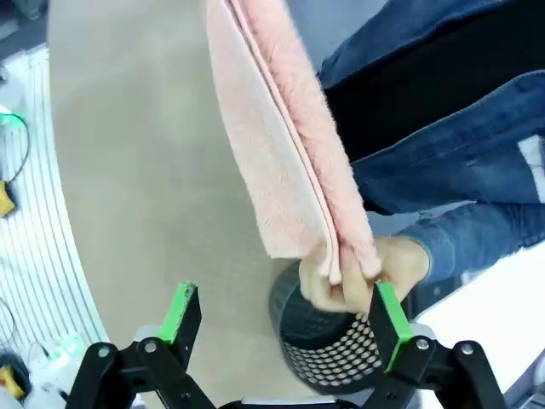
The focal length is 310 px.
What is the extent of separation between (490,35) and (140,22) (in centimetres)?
71.3

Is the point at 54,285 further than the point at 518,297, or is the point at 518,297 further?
the point at 518,297

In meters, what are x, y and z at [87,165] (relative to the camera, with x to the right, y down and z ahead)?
(-0.393, -0.094, 0.566)

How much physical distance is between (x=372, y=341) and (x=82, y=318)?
0.710m

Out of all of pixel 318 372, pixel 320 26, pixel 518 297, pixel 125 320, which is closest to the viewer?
pixel 318 372

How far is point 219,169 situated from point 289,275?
0.849 ft

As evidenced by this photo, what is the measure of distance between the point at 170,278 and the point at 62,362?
1.353ft

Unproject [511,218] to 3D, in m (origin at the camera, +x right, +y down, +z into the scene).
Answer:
(0.373, 0.013, 0.381)

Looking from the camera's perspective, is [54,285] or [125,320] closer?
[125,320]

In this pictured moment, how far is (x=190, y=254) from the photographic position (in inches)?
23.93

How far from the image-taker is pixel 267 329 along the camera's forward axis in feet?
2.077

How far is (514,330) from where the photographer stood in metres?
0.836

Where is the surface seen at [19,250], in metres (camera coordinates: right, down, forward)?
(-0.699, 0.109, 0.639)

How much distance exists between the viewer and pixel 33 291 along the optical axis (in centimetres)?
63.9

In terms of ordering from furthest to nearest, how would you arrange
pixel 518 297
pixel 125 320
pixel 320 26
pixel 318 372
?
pixel 320 26 > pixel 518 297 > pixel 125 320 > pixel 318 372

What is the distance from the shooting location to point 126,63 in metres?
0.590

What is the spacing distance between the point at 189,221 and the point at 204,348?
270 millimetres

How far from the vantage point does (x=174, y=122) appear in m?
0.612

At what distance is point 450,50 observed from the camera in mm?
319

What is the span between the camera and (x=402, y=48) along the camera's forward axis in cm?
38.9

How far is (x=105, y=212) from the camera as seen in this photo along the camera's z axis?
57.2 cm

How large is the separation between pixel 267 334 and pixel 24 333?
0.697m

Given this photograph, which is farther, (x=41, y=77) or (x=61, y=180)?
(x=41, y=77)
